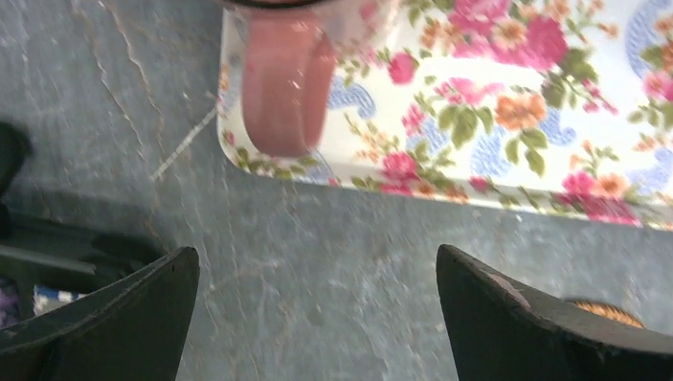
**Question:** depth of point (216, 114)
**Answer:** ~238 millimetres

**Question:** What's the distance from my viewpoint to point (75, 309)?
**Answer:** ~87 millimetres

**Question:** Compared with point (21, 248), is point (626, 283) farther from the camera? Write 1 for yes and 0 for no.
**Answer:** 1

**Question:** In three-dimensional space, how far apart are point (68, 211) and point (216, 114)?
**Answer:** ~118 millimetres

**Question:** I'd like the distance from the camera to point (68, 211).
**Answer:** ~255 millimetres

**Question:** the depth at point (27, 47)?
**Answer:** ~239 millimetres

